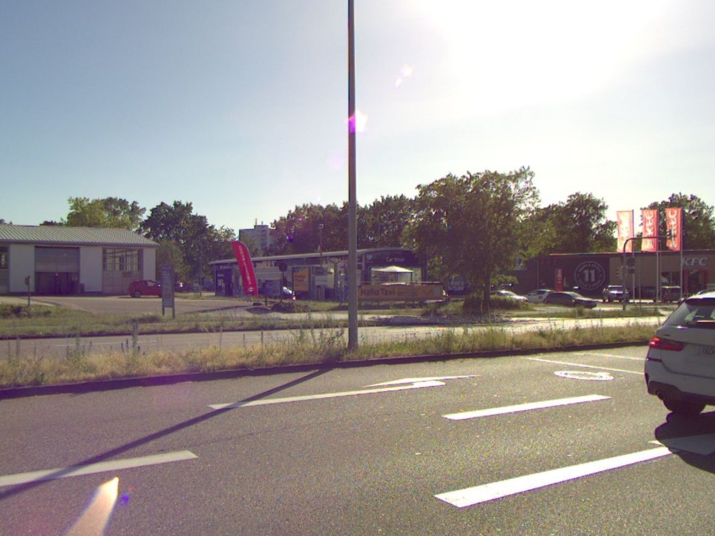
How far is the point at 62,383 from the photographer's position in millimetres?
7505

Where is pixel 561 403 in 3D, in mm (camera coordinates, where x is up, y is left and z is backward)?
(-1557, -2382, -7927)

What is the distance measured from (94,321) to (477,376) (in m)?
15.4

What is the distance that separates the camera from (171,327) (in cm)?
2172

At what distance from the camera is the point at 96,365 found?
8.31 m

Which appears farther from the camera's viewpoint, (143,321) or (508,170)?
(508,170)

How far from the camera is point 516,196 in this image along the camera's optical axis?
134 feet

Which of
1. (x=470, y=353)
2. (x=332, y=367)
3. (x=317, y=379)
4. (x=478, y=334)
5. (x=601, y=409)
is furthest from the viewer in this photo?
(x=478, y=334)

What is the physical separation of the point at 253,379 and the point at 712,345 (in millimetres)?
5306

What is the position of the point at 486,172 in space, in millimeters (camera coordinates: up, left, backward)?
(5517, -7593, -39655)

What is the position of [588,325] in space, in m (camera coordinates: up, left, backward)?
(-1.36, -5.50, -16.33)

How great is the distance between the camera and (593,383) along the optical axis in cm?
948

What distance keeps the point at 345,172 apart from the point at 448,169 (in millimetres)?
30277

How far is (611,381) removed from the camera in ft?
32.2

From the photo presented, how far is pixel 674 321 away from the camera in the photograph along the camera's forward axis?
6.95 m

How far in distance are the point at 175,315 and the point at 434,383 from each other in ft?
51.4

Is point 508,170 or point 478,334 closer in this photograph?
point 478,334

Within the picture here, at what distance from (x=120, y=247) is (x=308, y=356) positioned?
50.8 m

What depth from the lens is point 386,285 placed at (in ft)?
137

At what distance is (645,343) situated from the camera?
7207 millimetres

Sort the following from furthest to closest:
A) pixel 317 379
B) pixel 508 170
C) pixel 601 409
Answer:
pixel 508 170
pixel 317 379
pixel 601 409

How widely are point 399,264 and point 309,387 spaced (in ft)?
136

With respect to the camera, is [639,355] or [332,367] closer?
[639,355]
